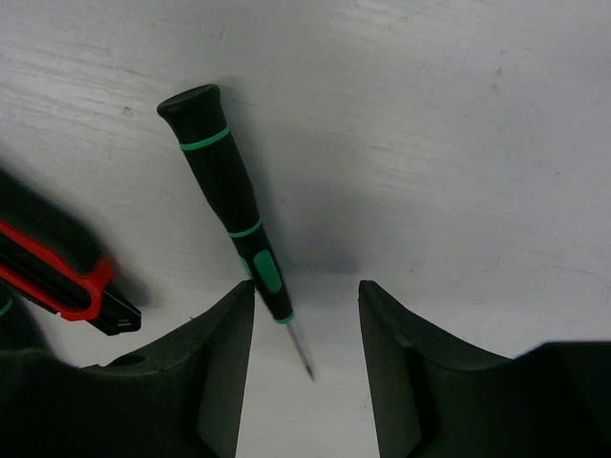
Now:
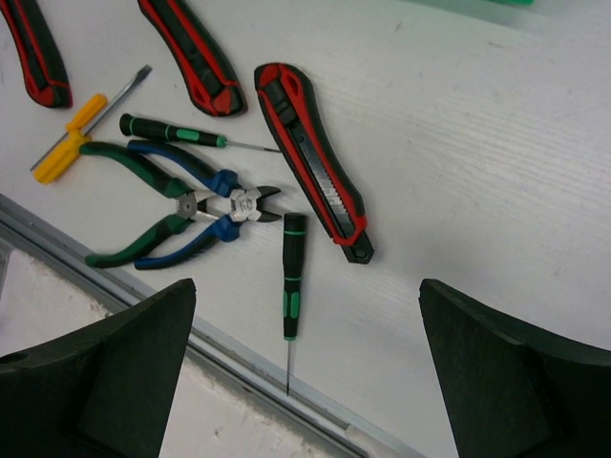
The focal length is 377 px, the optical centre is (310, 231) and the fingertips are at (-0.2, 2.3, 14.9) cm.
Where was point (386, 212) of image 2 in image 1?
[136, 238]
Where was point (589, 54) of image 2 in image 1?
out of view
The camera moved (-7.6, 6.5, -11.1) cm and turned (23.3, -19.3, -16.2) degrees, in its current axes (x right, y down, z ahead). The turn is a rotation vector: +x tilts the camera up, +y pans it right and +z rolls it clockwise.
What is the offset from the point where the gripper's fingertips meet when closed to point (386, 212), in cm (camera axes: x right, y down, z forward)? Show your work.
Match in image 1: (136, 238)
Lens distortion: small
Without the rotation = (136, 238) rotated by (-23.3, 19.3, 16.2) degrees = (250, 360)
Disparity in y = 360 − 212 = 148 px
Pixels from centre = 360 − 231 = 129 px
Depth = (focal length × move down − pixels from centre × move ahead) / disparity = (377 × 6.5 − 129 × (-11.1)) / 148 = (2450.5 − (-1431.9)) / 148 = 3882.4 / 148 = 26.2 cm
Right of the camera = (x − centre x) × depth / focal length = (386 − 310) × 26.2 / 377 = 5.3 cm
Down from the camera = (y − centre y) × depth / focal length = (212 − 231) × 26.2 / 377 = -1.3 cm
Offset = (right, down, depth) − fingertips = (5.3, -1.3, 26.2) − (-0.2, 2.3, 14.9) = (5.5, -3.6, 11.3) cm
Between the fingers? no
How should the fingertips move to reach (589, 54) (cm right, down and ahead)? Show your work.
Match in image 1: out of view, so can't triangulate
Depth by eye ≈ 21.4 cm
Right of the camera ≈ 16.1 cm
Down from the camera ≈ -10.2 cm
Offset = (right, down, depth) − fingertips = (16.1, -10.2, 21.4) − (-0.2, 2.3, 14.9) = (16.3, -12.5, 6.5) cm
Between the fingers? no
